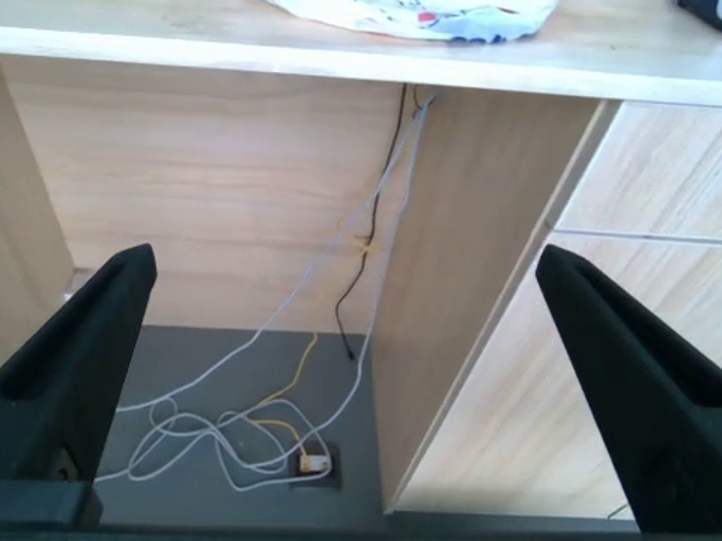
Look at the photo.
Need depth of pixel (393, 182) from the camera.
105.1 cm

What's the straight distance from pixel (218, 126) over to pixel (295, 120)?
14.7 cm

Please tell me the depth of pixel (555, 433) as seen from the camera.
82.5 cm

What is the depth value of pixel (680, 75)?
41.9 cm

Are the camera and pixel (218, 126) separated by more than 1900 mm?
no

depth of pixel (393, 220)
112.2 cm

